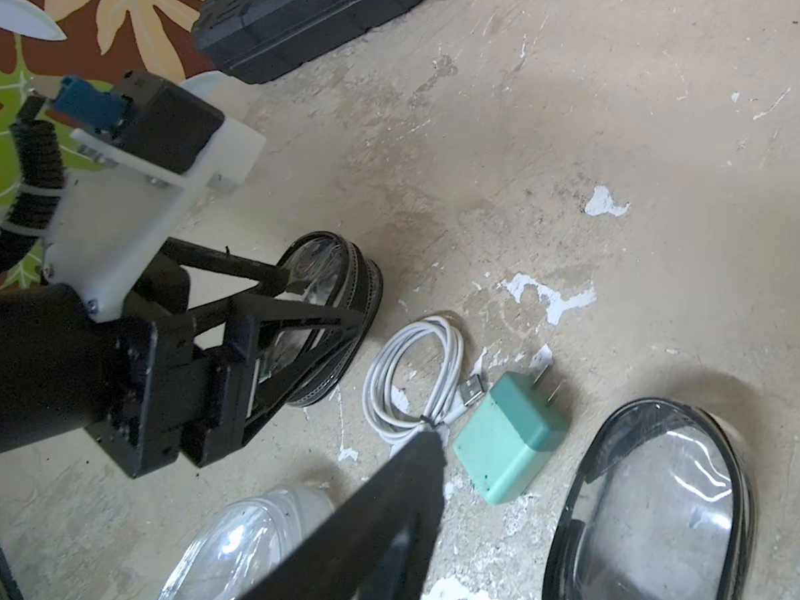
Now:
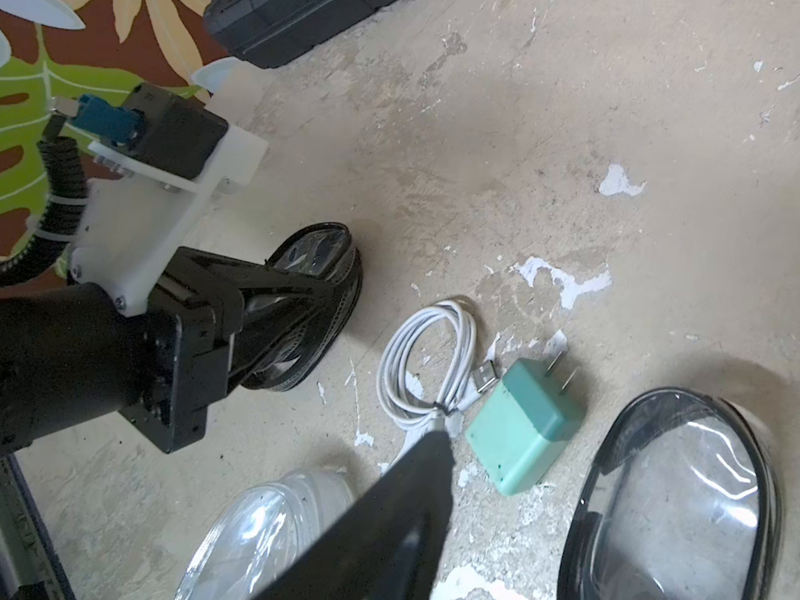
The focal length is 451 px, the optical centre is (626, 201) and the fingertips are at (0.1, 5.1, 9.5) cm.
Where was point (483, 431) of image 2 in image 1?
[470, 443]
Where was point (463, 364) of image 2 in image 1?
[450, 379]
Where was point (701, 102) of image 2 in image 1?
[682, 128]
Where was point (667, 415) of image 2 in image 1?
[648, 424]
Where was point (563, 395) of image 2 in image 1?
[549, 407]
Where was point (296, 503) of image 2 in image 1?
[279, 518]
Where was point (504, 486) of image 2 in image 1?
[490, 496]
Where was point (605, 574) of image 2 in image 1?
[587, 580]
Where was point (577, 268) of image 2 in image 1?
[563, 285]
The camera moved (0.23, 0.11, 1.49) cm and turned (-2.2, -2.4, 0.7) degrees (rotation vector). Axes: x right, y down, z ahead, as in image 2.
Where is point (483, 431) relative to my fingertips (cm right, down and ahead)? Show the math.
Same point in image 1: (470, 443)
Lens distortion: small
Corrected for the turn = (470, 443) rotated by (2.2, 2.4, -0.7) degrees = (496, 420)
Shift in x = 496 - 483 = 13 px
Pixels from centre = 496 - 626 = -130 px
Depth = (focal length * move right - pixels from centre * move ahead) / shift = (451 * 0.23 - (-130) * 1.49) / 13 = (103.73 - (-193.7)) / 13 = 297.43 / 13 = 22.9 cm
Right of the camera: about -7.3 cm
Down from the camera: about 10.9 cm
From the fingertips = (right, down, depth) - fingertips = (-7.3, 10.9, 22.9) - (0.1, 5.1, 9.5) = (-7.4, 5.8, 13.4) cm
Would closing now pinch that exact spot? no
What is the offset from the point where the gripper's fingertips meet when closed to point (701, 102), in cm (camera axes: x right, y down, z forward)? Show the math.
Same point in image 1: (682, 128)
Lens distortion: small
Corrected for the turn = (682, 128) rotated by (2.2, 2.4, -0.7) degrees = (701, 109)
Shift in y = 109 - 102 = 7 px, too small to triangulate
Estimated depth: about 28.6 cm
Right of the camera: about 4.7 cm
Down from the camera: about -5.9 cm
From the fingertips = (right, down, depth) - fingertips = (4.7, -5.9, 28.6) - (0.1, 5.1, 9.5) = (4.6, -11.0, 19.1) cm
Would closing now pinch that exact spot? no
